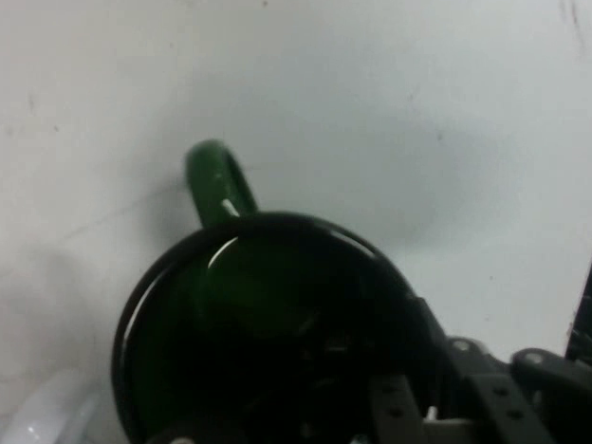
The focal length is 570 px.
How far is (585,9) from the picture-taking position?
0.23 metres

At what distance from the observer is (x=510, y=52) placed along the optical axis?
23.4 centimetres

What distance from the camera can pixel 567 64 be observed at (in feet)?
0.77

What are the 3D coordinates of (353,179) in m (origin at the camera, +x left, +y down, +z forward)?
(-0.024, -0.018, 0.243)

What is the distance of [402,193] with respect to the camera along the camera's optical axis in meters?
0.24

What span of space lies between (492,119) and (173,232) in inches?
5.62

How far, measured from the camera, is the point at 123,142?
9.60 inches

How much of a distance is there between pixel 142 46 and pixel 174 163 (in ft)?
0.16

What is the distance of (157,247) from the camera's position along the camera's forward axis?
0.25 metres

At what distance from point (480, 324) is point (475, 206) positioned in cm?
5.2

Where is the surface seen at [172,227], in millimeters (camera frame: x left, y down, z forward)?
(53, 2, 248)

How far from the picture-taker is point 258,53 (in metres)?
0.24

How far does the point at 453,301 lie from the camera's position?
0.815 ft

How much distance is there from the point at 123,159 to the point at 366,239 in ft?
0.36

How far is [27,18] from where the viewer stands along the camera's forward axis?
238mm

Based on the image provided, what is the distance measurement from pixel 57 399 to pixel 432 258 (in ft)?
0.51

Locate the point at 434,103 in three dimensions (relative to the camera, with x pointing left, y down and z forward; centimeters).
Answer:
(-5.7, -4.9, 23.8)
